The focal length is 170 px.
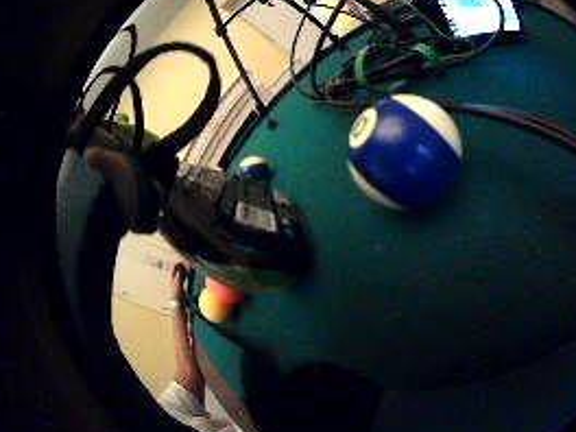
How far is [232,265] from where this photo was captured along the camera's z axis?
101 mm

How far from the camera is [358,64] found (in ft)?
0.374

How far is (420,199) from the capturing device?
0.186 feet

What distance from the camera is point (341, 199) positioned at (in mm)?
133
